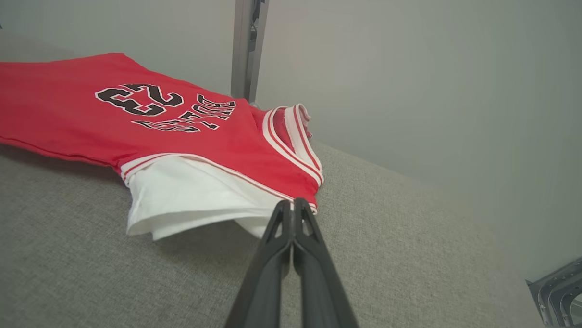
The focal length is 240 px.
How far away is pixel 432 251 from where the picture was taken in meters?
0.24

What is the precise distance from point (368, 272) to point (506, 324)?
0.14 metres

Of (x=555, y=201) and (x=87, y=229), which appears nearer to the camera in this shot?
(x=87, y=229)

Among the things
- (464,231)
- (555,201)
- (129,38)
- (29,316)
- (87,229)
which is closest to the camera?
(29,316)

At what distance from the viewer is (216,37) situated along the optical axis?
0.58 meters

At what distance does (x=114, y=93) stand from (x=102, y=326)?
25.9cm

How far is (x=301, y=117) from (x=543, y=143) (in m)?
0.51

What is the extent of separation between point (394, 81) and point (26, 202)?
0.57 metres

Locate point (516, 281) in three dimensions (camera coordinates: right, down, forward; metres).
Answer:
(0.250, 0.129, 0.245)

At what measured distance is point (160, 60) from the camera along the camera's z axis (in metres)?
0.67

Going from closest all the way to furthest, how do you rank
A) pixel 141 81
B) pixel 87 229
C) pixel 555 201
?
pixel 87 229 → pixel 141 81 → pixel 555 201

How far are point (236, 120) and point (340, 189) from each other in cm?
15.3

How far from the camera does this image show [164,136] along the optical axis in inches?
9.24

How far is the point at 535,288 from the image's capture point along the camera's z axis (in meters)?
0.62

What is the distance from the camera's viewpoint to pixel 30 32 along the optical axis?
0.77m

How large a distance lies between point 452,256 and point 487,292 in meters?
0.04

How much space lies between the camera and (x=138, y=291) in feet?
0.46

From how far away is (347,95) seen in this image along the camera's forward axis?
556 mm

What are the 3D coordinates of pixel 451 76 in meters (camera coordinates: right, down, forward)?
(0.306, -0.167, 0.466)

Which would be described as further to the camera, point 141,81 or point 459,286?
point 141,81

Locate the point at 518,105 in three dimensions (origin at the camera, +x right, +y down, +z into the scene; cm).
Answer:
(43.0, -11.0, 44.7)

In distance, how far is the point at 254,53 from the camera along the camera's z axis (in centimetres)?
58.1

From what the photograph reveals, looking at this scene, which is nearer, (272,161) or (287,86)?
(272,161)
